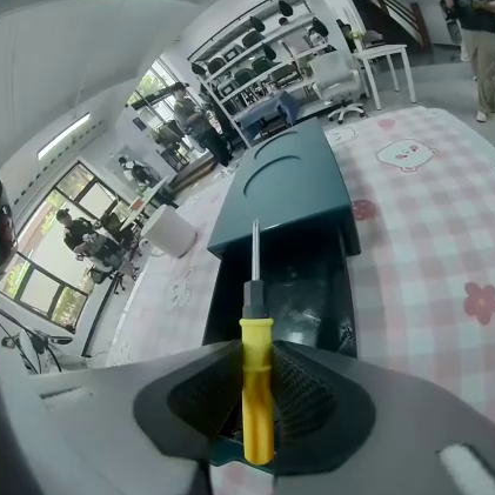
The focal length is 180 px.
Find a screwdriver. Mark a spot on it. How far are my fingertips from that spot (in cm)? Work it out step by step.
Where the fingertips would meet: pixel (248, 340), depth ≈ 10.7 cm
Screwdriver: pixel (255, 385), depth ≈ 8.8 cm
Forward = object depth - fingertip depth = 8.8 - 10.7 = -1.9 cm
Right of the fingertips ≈ 0.5 cm
Down from the fingertips ≈ 2.0 cm
Total distance = sqrt(forward^2 + right^2 + down^2) = sqrt((-1.9)^2 + 0.5^2 + 2.0^2) = 2.8 cm
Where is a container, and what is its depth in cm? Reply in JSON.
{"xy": [294, 296], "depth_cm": 17.3}
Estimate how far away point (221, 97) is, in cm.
228.5
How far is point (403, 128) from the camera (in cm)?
21.3
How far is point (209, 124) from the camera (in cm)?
238.5
